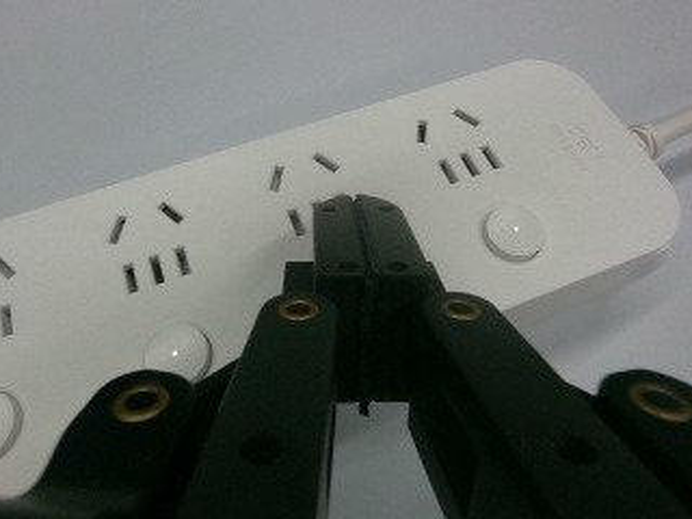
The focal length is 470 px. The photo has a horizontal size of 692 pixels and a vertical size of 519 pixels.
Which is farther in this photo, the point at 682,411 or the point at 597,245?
the point at 597,245

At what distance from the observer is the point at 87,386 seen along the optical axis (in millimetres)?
98

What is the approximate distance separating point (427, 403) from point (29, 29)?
0.726 ft

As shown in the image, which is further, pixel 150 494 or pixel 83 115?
pixel 83 115

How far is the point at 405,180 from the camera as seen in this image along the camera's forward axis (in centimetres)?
12.3

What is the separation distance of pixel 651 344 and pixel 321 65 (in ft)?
0.485

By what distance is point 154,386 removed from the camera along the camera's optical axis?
0.063m

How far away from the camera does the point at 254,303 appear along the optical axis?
4.23 inches

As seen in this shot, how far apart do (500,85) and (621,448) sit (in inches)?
4.39

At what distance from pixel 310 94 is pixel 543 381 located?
14.5cm

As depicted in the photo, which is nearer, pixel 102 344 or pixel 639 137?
pixel 102 344

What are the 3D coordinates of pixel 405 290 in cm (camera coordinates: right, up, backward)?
(1.0, -0.5, -8.1)

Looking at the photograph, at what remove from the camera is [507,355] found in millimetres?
67

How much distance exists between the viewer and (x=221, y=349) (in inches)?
4.04

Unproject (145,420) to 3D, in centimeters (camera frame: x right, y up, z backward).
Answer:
(-2.5, -2.0, -5.7)

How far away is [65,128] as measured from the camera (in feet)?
0.552

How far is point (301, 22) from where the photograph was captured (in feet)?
0.639

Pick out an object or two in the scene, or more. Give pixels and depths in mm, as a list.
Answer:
- power strip [219, 249]: 113 mm
